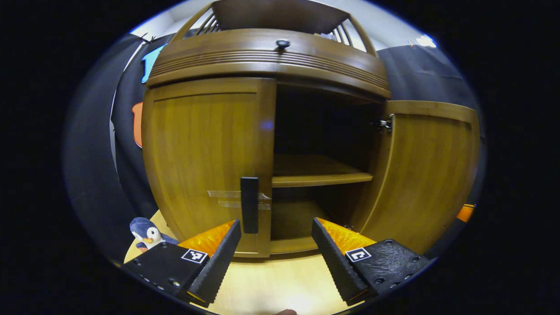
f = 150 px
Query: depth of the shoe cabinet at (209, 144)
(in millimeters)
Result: About 221 millimeters.
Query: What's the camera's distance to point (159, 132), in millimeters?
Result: About 189 millimeters.
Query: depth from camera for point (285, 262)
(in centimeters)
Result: About 38.0 centimeters.
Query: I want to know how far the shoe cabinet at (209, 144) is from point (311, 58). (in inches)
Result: About 9.8 inches.
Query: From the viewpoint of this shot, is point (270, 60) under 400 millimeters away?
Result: Yes.
